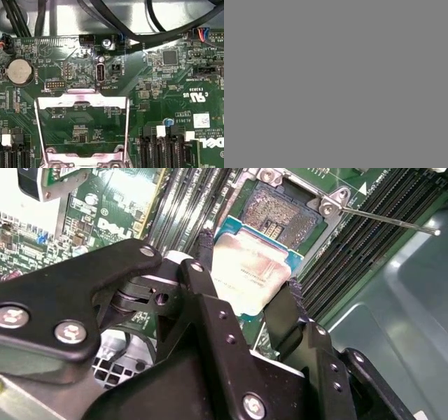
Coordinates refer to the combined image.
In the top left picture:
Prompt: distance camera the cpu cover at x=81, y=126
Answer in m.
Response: 0.215 m

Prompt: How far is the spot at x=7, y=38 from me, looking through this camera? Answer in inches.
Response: 8.2 in

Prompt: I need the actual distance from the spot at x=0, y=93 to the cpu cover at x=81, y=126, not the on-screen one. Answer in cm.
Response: 7.2 cm

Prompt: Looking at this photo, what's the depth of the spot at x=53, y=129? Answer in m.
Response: 0.213 m

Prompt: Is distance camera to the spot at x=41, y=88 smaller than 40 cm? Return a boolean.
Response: true

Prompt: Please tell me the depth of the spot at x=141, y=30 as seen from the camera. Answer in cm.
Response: 24.6 cm

